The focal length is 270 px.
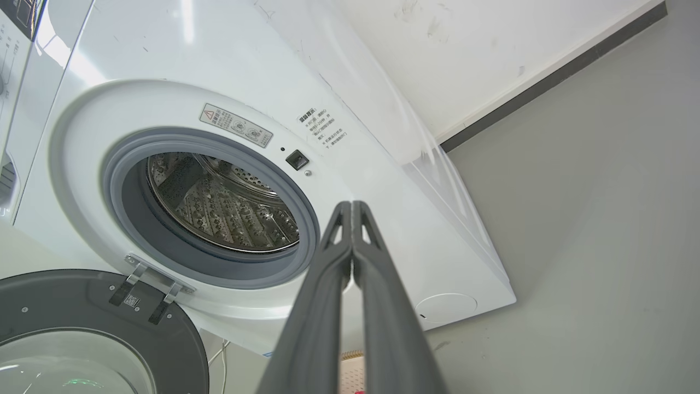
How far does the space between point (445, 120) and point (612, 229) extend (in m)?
0.56

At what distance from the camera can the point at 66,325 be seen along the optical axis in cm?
40.9

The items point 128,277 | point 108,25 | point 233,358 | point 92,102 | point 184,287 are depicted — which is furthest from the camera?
point 233,358

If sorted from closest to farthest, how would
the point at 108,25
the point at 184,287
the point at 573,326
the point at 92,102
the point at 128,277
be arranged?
the point at 108,25 → the point at 92,102 → the point at 573,326 → the point at 128,277 → the point at 184,287

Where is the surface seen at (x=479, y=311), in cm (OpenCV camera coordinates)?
(25.3, 22.5, 50.9)

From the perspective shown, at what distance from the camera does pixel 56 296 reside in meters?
0.41

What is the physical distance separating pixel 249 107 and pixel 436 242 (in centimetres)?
30.5

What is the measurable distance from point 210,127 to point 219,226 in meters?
0.50

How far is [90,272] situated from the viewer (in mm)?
454

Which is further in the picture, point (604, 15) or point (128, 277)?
point (604, 15)

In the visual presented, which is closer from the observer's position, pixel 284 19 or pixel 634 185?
pixel 284 19

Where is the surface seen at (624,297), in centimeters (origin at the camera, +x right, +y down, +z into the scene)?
(43.4, 16.3, 39.9)

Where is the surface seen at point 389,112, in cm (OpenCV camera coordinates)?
(7.0, -13.9, 45.4)

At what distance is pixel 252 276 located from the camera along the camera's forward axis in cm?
53.4

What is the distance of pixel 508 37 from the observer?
28.83 inches

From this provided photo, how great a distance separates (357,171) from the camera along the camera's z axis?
1.060ft

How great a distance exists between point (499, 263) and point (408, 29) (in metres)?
0.66

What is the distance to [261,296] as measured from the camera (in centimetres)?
55.6

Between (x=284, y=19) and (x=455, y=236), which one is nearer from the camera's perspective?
(x=284, y=19)

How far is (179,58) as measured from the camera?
25.7cm

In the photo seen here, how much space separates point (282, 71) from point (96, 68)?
20.0cm

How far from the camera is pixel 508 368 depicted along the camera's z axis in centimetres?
44.8

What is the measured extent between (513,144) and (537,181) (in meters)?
0.18
